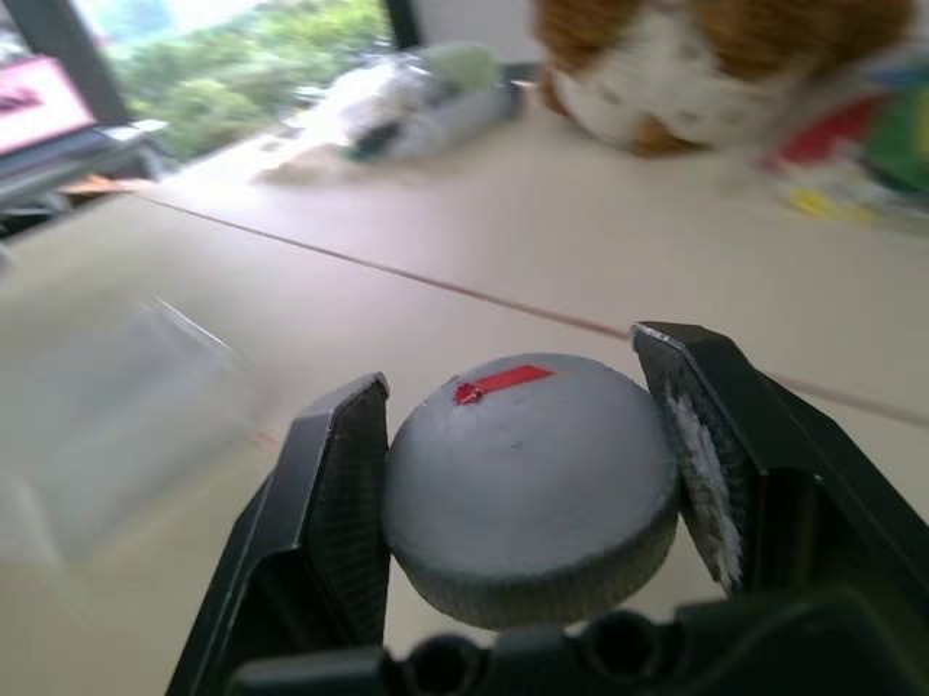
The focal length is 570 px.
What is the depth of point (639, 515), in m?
0.073
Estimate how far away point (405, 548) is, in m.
0.078
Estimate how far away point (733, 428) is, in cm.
6.3
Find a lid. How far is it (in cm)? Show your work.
Position in the image: (530, 486)
Endpoints: (383, 504), (678, 476)
Size in the image = sqrt((678 - 383)^2 + (504 - 476)^2) = 296 px
True size ≈ 4.2 cm
Depth = focal length * true size / size in the image = 570 * 4.2 / 296 = 8.1 cm
